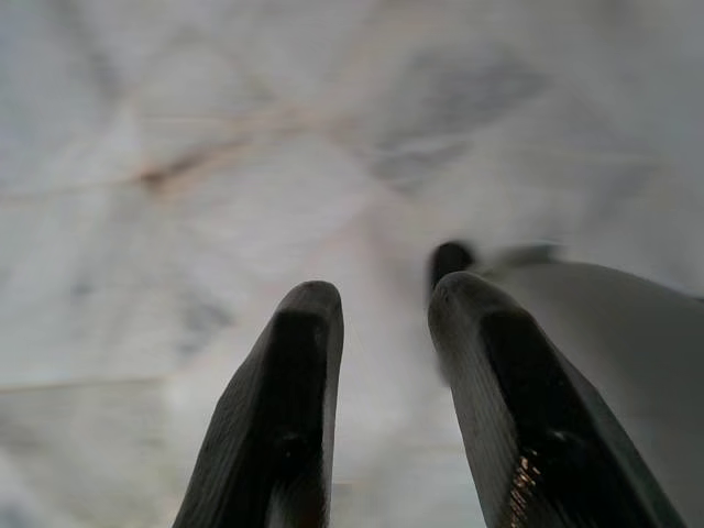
depth of pixel [161, 223]
(Unit: cm) Answer in JSON.
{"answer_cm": 72.4}
Along the viewing direction, how far away is pixel [83, 294]? (Unit: cm) Answer in JSON.
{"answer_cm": 75.1}
Could you estimate how far pixel [234, 50] is from the camera? (Unit: cm) Answer in JSON.
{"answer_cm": 70.7}
Give me the depth of pixel [102, 487]. (Unit: cm) Answer in JSON.
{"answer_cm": 75.3}
Estimate depth: pixel [194, 136]. (Unit: cm) Answer in JSON.
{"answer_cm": 71.5}
Camera distance of pixel [121, 138]? (Unit: cm) Answer in JSON.
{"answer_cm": 73.6}
Quick one: depth of pixel [21, 494]? (Unit: cm) Answer in JSON.
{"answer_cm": 77.9}
